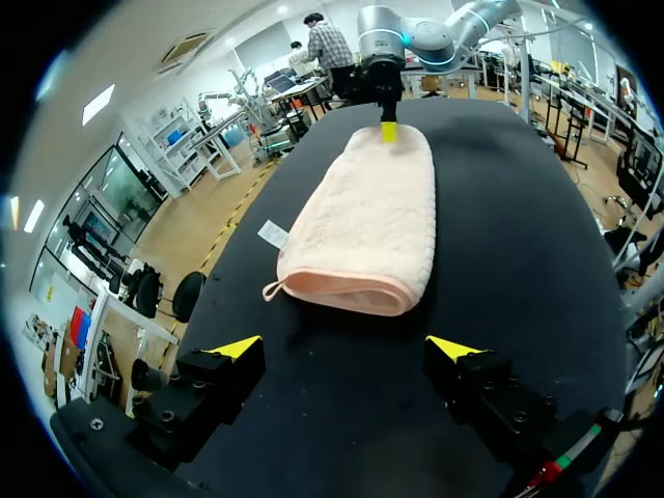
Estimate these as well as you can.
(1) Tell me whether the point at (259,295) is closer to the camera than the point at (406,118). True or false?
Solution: True.
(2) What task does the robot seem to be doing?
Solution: The robots seem to be handling or folding a towel on a table.
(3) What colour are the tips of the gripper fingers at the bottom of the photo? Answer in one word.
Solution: Yellow
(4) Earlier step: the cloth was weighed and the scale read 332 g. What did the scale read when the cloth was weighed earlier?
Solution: The scale read 332 g.
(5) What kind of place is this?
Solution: A robotics lab or workshop
